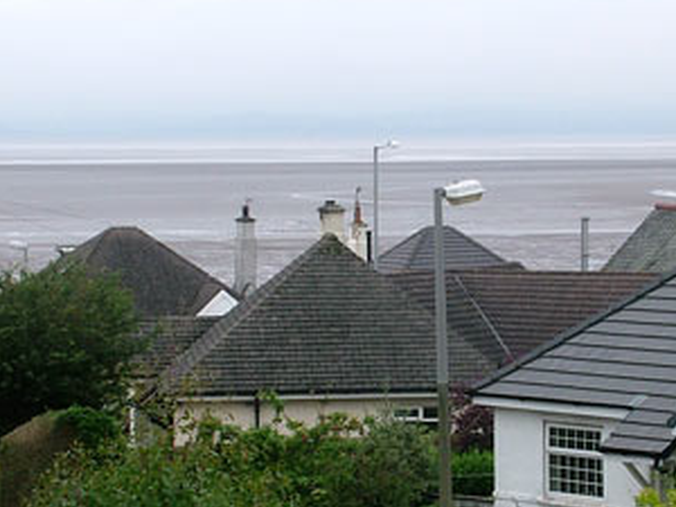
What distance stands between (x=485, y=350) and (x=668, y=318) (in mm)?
19540

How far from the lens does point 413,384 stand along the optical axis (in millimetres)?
45125

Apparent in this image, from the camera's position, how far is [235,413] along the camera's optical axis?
141 feet

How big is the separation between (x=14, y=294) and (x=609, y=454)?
23.1 meters

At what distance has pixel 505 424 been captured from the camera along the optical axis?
99.3ft

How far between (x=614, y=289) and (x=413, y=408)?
30.5 feet

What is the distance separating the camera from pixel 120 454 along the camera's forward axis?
16.6 metres

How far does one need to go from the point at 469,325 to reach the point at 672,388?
22.6m

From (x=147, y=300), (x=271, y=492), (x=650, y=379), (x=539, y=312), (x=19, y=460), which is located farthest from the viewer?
(x=147, y=300)

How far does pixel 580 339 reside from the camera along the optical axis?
30.6m

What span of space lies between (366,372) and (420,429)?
502 centimetres

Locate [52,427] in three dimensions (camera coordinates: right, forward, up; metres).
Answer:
(-6.24, 42.81, -3.81)

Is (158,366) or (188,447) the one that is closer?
(188,447)

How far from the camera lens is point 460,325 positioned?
50.4 meters

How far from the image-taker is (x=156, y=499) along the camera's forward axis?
1464 centimetres

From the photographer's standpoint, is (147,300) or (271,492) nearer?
(271,492)

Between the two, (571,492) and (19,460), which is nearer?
(571,492)

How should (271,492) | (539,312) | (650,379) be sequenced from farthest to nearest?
(539,312)
(650,379)
(271,492)

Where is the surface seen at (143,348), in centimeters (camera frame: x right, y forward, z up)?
(-489, 4911, -239)

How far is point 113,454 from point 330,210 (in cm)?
3958

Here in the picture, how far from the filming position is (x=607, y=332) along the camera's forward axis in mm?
30344

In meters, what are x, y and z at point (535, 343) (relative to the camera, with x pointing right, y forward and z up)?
(5.17, 50.74, -2.36)

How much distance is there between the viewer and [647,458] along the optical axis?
2632 cm
